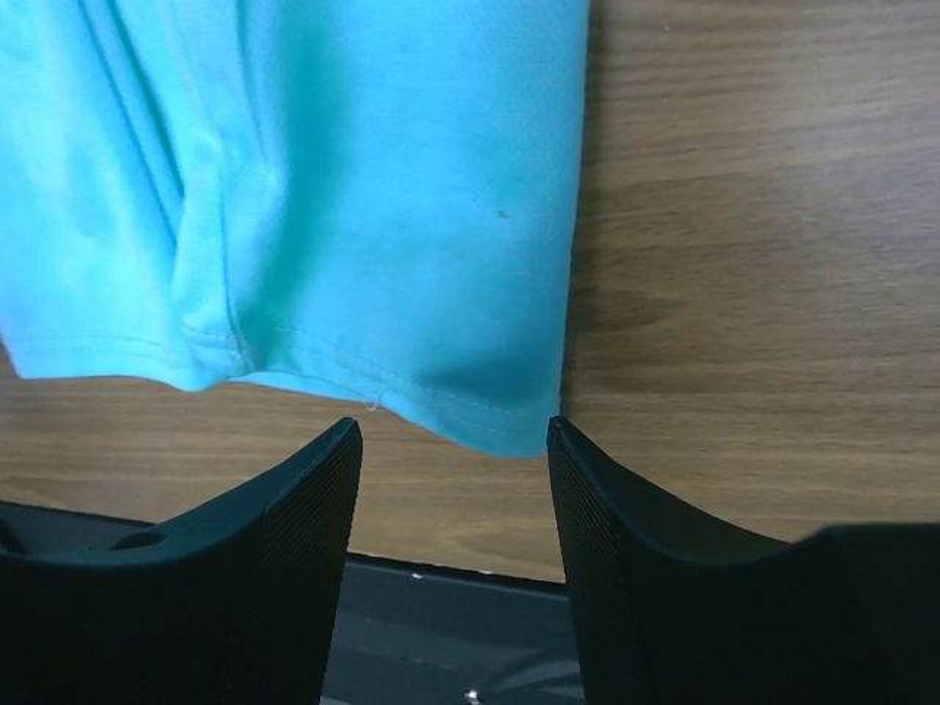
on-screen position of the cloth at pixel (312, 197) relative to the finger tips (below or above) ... above
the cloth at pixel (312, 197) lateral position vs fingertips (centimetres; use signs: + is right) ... -3.5
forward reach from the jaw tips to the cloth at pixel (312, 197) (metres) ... 0.044
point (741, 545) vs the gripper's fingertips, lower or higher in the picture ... lower
